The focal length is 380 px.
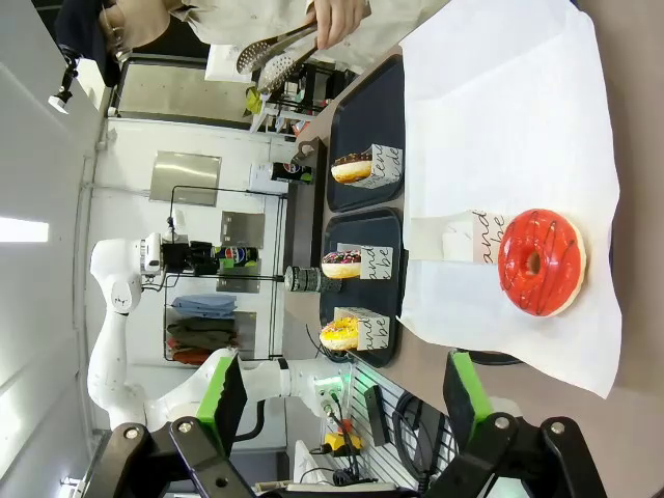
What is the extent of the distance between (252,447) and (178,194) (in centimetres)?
330.4

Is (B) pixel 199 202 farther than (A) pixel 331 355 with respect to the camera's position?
Yes

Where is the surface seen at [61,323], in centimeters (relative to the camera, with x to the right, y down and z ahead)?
(-310.0, 76.4, 346.7)

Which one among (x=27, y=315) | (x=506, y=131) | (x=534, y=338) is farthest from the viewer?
(x=27, y=315)

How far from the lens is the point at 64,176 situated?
3.317 m

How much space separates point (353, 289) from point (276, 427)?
4222mm

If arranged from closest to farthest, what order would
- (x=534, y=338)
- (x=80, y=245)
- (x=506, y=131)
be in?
(x=534, y=338), (x=506, y=131), (x=80, y=245)

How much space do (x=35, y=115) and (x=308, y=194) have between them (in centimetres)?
330.4

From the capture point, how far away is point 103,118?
153.88 inches

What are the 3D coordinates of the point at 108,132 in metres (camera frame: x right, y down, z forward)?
(-2.831, -1.566, 3.977)

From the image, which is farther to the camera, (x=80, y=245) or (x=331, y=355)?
(x=80, y=245)

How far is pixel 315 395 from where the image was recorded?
1083 mm

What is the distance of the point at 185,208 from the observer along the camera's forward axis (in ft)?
14.499

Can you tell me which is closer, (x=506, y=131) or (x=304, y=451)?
(x=506, y=131)

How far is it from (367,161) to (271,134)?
14.818ft

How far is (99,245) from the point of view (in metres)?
0.756

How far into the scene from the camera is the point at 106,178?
4.026 m

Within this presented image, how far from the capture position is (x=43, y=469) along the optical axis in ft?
8.814

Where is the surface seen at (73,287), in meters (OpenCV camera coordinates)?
(-3.100, 0.376, 3.732)

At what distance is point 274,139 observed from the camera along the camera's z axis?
187.71 inches

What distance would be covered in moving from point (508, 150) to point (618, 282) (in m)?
0.174

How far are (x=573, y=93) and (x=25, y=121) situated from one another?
12.524ft

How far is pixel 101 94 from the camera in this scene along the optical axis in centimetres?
370.8
